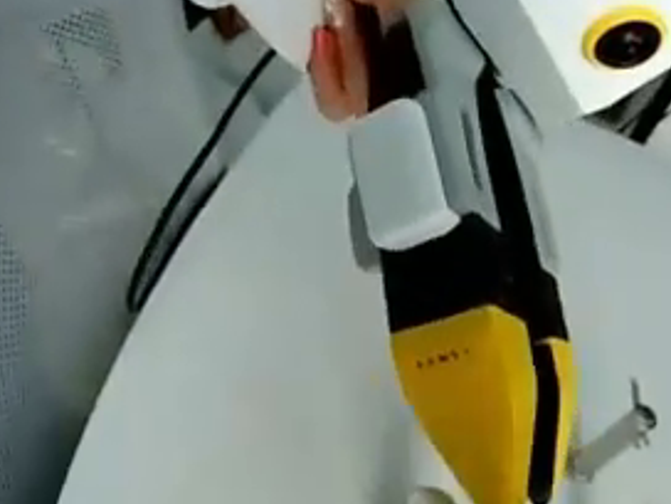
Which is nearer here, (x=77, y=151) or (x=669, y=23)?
(x=669, y=23)

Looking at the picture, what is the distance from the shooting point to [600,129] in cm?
52.0

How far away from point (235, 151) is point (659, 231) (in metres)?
0.37

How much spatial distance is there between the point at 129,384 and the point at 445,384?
18.2 centimetres

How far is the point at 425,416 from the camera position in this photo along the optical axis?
107 millimetres

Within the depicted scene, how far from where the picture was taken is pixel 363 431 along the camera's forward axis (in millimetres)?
237

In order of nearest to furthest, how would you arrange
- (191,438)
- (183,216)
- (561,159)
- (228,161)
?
(191,438) < (183,216) < (228,161) < (561,159)

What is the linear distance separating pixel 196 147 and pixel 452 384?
271 mm

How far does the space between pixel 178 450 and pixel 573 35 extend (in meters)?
0.22

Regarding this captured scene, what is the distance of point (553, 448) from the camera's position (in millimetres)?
119

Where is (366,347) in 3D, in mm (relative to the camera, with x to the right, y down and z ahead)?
(15, 49, 271)

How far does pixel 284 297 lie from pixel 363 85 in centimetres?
15.3

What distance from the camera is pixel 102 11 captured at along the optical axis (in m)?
0.24

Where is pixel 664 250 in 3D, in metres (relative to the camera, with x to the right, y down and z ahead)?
(0.278, -0.005, 0.385)

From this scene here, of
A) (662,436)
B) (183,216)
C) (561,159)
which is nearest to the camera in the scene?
(662,436)

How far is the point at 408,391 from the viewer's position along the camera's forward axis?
10.9 cm

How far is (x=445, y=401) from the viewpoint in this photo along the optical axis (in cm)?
10.4

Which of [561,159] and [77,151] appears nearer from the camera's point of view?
[77,151]

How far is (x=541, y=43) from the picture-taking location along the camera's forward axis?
13.5cm

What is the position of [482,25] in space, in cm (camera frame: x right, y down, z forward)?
(3.7, -6.3, 13.2)

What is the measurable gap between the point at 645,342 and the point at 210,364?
0.902 feet

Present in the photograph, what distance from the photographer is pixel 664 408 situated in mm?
268

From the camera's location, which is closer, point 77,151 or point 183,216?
point 77,151
